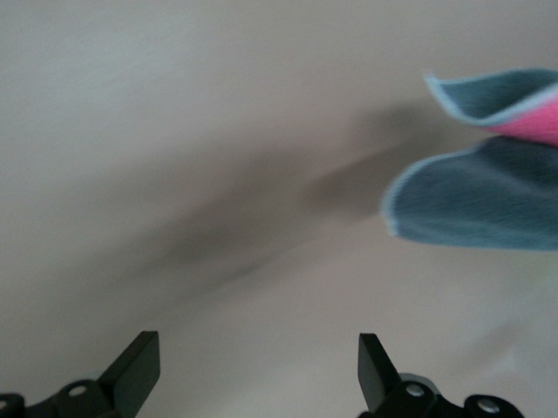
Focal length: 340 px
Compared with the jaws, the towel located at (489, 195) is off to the right.
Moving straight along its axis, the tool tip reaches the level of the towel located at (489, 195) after 10.5 cm.
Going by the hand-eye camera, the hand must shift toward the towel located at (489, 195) up.
